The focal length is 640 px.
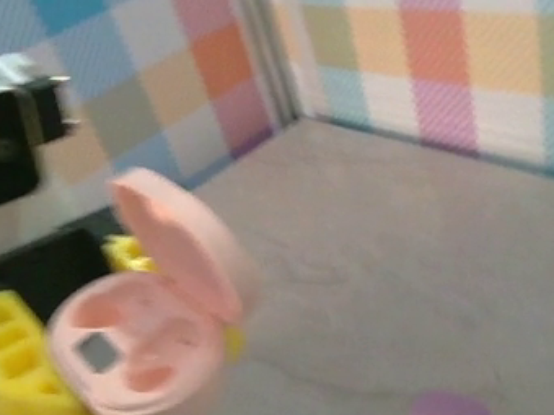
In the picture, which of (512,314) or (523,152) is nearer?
(512,314)

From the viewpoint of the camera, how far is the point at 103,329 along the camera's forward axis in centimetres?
17.9

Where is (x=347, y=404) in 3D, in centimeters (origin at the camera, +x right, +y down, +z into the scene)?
(5.7, 15.8, 50.8)

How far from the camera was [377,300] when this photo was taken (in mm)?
598

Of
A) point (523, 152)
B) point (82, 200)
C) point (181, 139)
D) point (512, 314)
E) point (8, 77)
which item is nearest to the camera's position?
point (8, 77)

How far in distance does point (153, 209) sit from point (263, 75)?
0.83 m

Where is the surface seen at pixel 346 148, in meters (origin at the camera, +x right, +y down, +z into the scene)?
(0.092, -0.078, 0.856)

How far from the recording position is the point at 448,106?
2.519ft

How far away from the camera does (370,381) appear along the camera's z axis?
520mm

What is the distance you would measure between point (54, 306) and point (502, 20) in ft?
1.86

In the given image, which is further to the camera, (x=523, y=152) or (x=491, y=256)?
(x=523, y=152)

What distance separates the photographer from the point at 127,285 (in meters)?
0.19

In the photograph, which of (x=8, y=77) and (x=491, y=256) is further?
(x=491, y=256)

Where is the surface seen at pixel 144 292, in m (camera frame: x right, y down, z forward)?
(-0.040, 0.025, 0.191)

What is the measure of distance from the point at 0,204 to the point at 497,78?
1.960ft

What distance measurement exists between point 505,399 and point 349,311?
170 millimetres

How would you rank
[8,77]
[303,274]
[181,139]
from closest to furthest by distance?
[8,77] → [303,274] → [181,139]

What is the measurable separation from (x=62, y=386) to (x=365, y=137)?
28.75 inches

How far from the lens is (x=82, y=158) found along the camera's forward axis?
0.84 metres

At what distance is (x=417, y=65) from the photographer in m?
0.77

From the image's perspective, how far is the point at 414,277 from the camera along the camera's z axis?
60.9 centimetres

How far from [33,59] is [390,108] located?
0.45 m

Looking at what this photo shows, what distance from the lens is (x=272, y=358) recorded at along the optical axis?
22.59 inches
